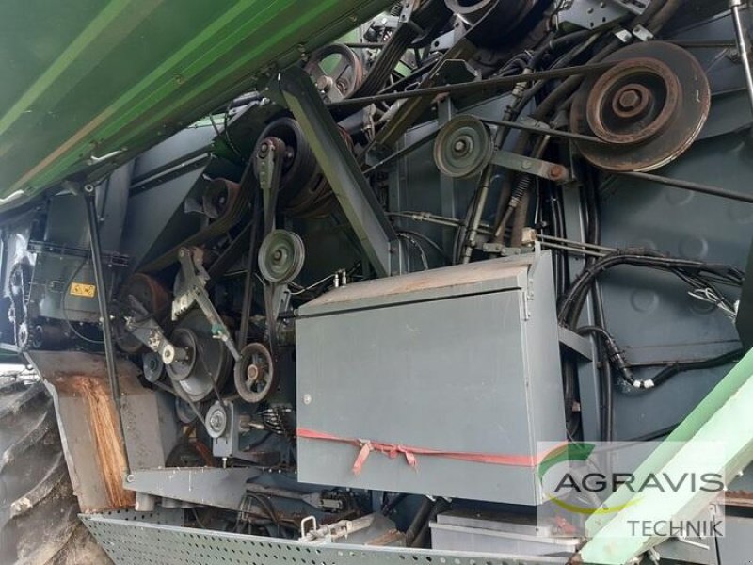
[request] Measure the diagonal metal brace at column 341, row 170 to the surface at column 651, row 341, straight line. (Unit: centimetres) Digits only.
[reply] 127
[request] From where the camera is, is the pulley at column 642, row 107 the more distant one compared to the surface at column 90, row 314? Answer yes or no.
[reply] No
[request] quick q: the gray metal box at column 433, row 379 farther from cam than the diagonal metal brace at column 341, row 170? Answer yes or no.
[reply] No
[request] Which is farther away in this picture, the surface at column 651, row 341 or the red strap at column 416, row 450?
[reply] surface at column 651, row 341
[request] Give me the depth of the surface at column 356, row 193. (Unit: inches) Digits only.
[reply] 104
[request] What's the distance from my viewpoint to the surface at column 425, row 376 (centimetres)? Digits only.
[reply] 212
